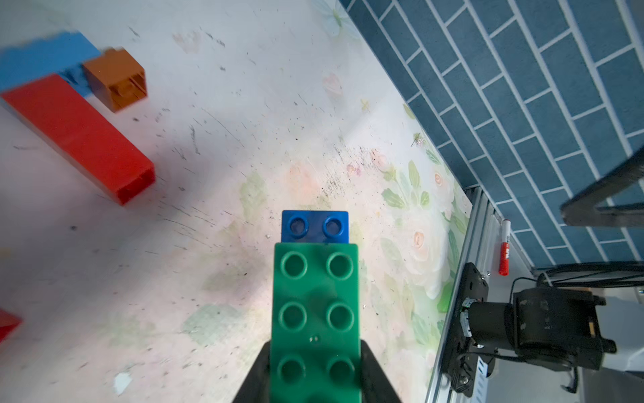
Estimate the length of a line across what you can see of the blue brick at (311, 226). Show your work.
Real size ≈ 2.8 cm
Edges: (281, 226), (348, 227)
Apparent size = √((348 − 281)² + (227 − 226)²) = 67 px
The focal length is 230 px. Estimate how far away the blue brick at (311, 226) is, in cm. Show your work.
Distance from the camera = focal length × real size ÷ apparent size = 230 × 2.8 ÷ 67 = 9.6 cm
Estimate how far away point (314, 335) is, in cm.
7.7
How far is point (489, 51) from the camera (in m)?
0.394
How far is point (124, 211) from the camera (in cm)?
17.5
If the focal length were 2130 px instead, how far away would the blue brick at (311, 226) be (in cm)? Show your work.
Distance from the camera = focal length × real size ÷ apparent size = 2130 × 2.8 ÷ 67 = 89.0 cm
